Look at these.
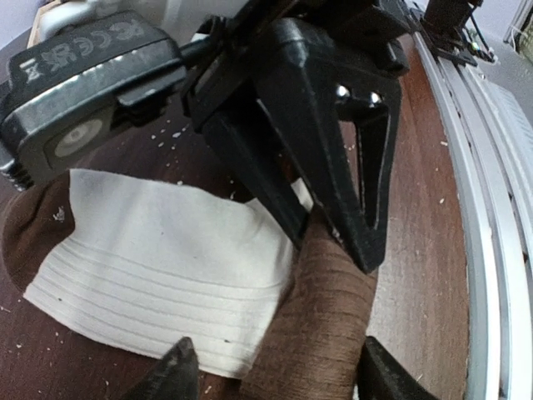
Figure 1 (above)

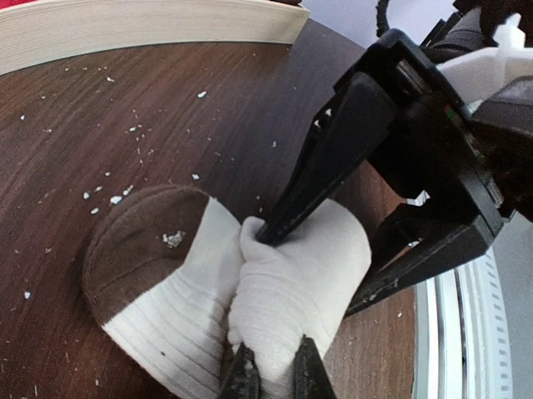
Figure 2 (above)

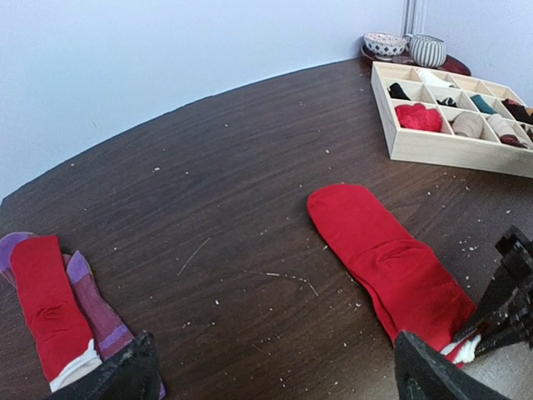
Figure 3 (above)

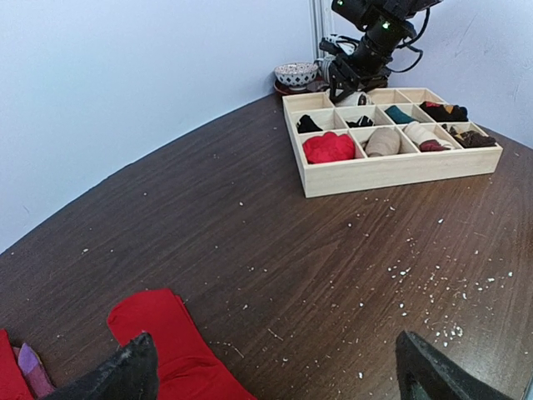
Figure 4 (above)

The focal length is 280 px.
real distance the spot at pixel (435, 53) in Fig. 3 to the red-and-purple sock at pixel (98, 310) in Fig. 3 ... 0.82 meters.
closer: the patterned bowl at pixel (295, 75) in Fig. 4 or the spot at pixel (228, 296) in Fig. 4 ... The spot at pixel (228, 296) in Fig. 4.
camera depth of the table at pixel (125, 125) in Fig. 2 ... 0.14 meters.
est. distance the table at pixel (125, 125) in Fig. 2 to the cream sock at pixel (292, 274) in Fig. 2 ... 0.13 meters.
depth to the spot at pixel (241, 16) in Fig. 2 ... 0.22 meters.
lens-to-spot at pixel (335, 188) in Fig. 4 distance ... 0.38 meters.
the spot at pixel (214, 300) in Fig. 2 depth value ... 0.10 meters.
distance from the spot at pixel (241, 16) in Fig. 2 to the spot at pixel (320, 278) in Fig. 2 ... 0.25 meters.
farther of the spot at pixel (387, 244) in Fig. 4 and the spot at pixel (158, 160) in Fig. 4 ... The spot at pixel (158, 160) in Fig. 4.
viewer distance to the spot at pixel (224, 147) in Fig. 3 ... 0.41 meters.
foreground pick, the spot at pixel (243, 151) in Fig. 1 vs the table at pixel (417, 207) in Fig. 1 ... The spot at pixel (243, 151) in Fig. 1.
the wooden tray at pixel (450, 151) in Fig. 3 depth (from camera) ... 0.33 meters.
